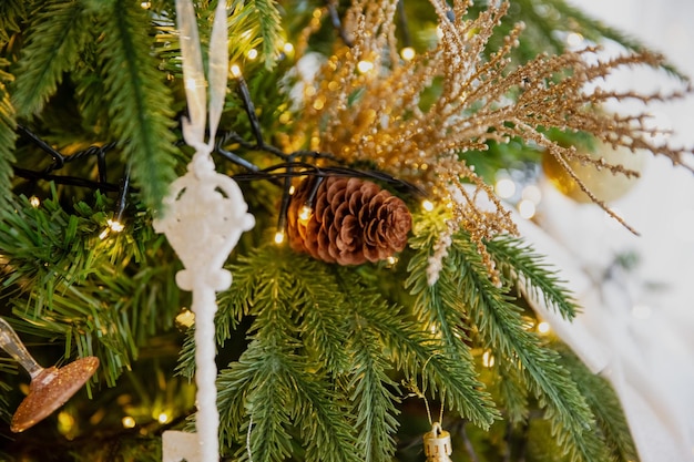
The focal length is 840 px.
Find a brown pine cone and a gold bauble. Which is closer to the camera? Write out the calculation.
Brown pine cone: pixel (348, 222), depth ≈ 42.7 cm
Gold bauble: pixel (594, 174), depth ≈ 54.8 cm
Compare the depths: 42.7 < 54.8
Closer to the camera: brown pine cone
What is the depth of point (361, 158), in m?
0.456
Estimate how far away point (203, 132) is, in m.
0.349
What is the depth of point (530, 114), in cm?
41.4
